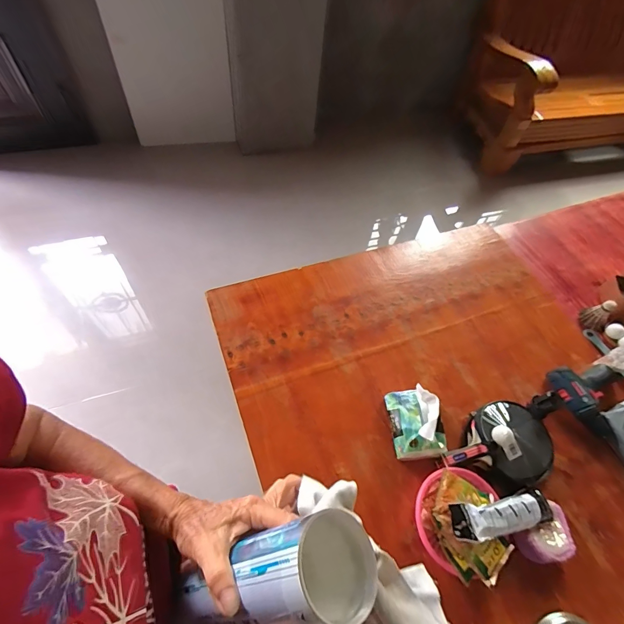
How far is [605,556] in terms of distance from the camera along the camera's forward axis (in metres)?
0.706

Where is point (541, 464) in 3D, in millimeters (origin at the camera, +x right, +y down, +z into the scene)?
(458, 303, 726)

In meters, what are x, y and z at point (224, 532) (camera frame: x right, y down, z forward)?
(-0.074, 0.187, 0.309)

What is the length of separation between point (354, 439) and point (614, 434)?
1.869ft

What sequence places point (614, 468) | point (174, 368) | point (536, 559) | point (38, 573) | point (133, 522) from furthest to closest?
point (174, 368)
point (614, 468)
point (536, 559)
point (133, 522)
point (38, 573)

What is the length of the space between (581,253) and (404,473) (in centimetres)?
94.0

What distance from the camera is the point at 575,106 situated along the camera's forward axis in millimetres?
2105

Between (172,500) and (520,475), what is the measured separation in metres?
0.680

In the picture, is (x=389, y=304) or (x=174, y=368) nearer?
(x=389, y=304)

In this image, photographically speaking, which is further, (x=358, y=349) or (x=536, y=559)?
(x=358, y=349)

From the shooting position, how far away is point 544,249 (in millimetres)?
1166

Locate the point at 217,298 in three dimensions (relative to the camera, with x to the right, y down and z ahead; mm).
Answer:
(-236, -33, 914)

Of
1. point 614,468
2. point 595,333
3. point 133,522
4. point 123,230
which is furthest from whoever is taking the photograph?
point 123,230

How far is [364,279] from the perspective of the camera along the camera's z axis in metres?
1.011

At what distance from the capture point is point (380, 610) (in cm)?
25.1

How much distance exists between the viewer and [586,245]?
3.868 ft

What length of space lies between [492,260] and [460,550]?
0.791 metres

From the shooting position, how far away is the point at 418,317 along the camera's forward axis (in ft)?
3.148

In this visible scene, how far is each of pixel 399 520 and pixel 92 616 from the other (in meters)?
0.581

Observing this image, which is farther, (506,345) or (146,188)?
(146,188)

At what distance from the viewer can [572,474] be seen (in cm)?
77.0

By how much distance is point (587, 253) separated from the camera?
3.797ft

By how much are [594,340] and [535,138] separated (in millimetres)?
1711
